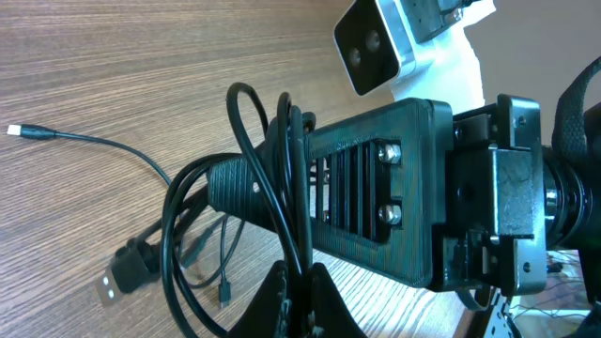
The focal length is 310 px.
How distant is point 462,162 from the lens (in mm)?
103

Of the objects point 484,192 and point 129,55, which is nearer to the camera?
point 484,192

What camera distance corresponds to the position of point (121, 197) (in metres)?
0.25

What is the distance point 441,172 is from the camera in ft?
0.35

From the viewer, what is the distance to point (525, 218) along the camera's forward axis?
9.3 centimetres

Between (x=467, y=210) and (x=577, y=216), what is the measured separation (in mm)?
67

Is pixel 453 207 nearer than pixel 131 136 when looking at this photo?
Yes

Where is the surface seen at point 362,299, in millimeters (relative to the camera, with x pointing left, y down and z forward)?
(-74, 154, 362)

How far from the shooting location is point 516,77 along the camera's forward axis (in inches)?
26.75

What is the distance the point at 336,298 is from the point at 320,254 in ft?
0.94

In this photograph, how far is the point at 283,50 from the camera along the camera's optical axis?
0.42 m

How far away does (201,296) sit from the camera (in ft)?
0.85

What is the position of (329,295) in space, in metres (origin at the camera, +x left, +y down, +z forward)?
(-0.006, 0.029, 0.070)

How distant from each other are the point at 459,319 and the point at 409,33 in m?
0.48

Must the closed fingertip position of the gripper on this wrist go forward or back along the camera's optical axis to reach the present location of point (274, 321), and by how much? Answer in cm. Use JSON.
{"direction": "back", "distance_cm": 3.6}

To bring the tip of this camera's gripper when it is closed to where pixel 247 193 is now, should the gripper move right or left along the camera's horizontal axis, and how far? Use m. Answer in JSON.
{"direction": "left", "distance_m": 0.018}

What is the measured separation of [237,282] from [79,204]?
0.14 metres

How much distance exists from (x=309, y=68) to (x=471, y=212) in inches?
14.86

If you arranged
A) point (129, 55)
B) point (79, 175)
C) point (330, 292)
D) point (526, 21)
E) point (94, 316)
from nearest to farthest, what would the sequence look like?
point (330, 292), point (94, 316), point (79, 175), point (129, 55), point (526, 21)

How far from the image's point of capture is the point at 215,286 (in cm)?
27.0

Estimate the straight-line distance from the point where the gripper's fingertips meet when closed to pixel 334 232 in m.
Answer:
0.03

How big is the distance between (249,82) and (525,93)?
64.4 centimetres

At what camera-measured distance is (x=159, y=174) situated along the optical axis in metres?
0.27

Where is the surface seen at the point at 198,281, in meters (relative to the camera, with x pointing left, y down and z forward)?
(0.089, 0.096, 0.263)

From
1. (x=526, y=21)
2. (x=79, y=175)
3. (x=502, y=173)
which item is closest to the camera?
(x=502, y=173)

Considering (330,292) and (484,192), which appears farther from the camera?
(484,192)

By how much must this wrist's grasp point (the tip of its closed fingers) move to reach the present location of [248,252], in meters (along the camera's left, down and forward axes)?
(0.051, 0.047, 0.203)
